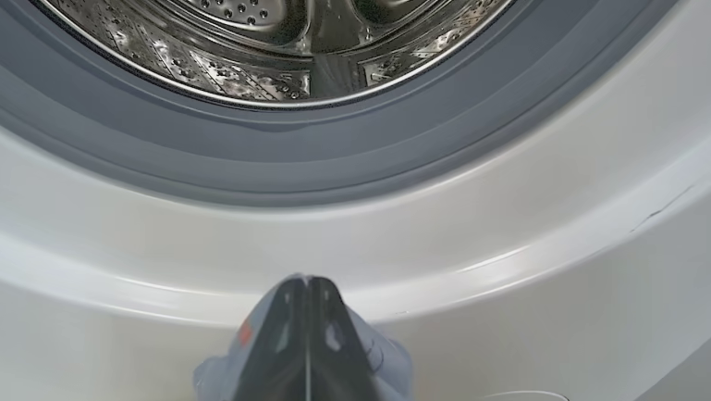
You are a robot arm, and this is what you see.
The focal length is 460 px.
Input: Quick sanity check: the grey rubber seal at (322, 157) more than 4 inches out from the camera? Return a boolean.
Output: True
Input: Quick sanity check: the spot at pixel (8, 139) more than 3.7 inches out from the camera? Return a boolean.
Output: True
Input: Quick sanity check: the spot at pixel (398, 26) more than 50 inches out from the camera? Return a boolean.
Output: False
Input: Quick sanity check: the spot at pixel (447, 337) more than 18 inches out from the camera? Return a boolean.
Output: False
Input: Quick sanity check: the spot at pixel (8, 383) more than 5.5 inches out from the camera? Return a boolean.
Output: True
